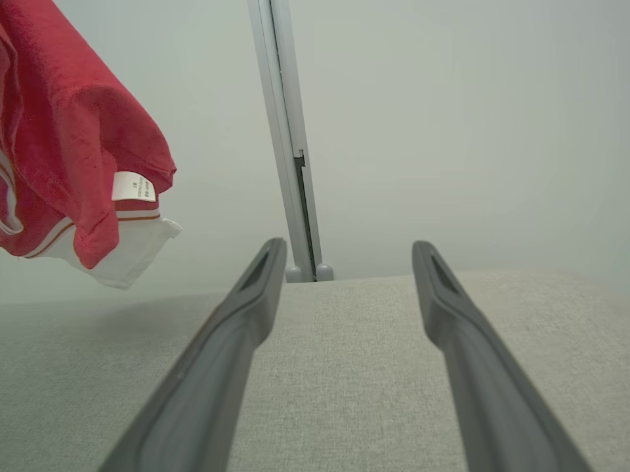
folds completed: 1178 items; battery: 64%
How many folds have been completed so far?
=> 1178 items
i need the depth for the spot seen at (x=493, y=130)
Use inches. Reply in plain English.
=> 21.9 in from the camera.
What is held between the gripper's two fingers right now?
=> Nothing, the fingers are empty
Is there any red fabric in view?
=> Yes, there is red fabric at the upper left.
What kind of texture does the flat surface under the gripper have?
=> Fine, speckled grey texture
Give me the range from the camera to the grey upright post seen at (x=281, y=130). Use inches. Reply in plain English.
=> The depth is 24.3 in.
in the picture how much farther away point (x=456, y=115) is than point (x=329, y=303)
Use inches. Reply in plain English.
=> By about 6.7 in.
